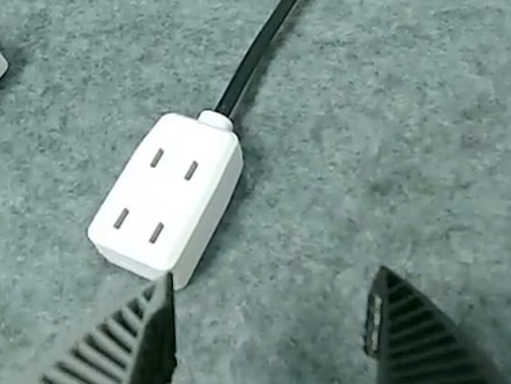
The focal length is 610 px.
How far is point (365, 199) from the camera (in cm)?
18.6
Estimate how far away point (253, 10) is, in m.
0.216
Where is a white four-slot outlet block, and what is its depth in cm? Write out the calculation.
Position in the image: (168, 198)
Edges: (130, 270), (213, 112)
Span in pixels = sqrt((213 - 130)**2 + (270 - 112)**2) = 178 px
Physical span ~ 5.3 cm
Distance = focal length * physical span / span in pixels = 610 * 5.3 / 178 = 18.2 cm
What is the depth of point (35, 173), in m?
0.201
